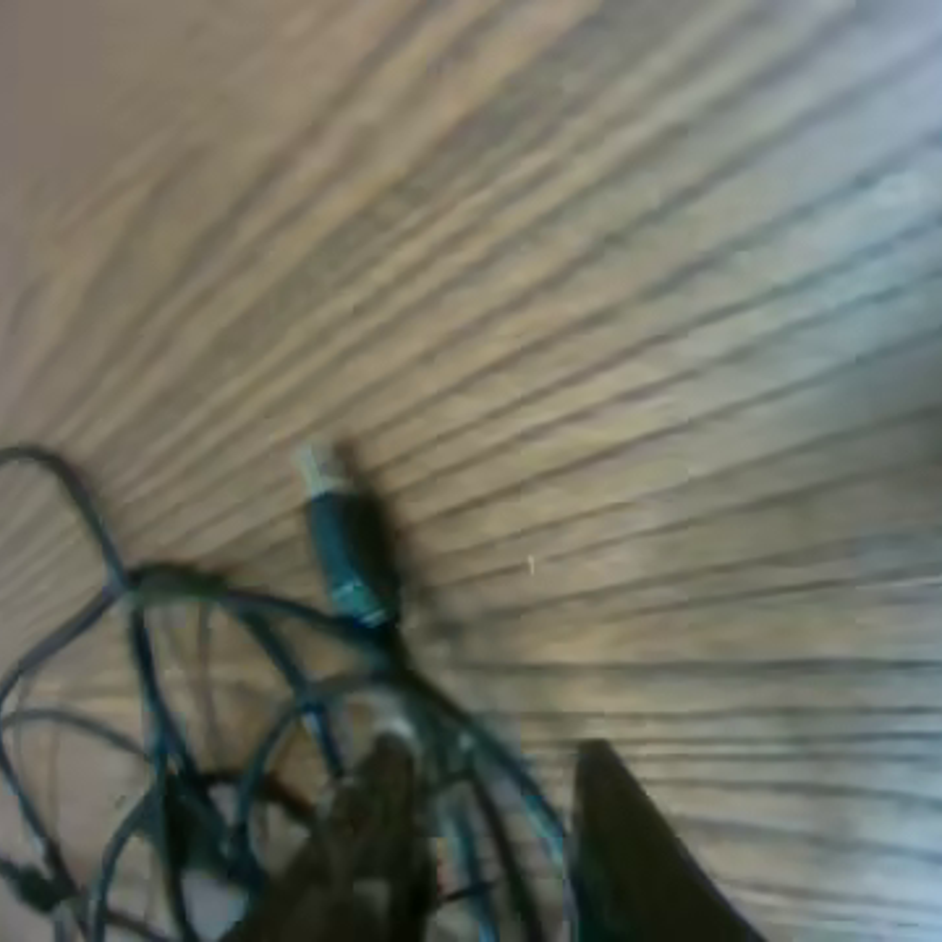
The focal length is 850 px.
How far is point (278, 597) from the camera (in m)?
0.208
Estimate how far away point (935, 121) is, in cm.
10.5
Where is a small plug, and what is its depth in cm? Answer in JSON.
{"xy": [344, 508], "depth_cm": 17.8}
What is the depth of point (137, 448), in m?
0.231
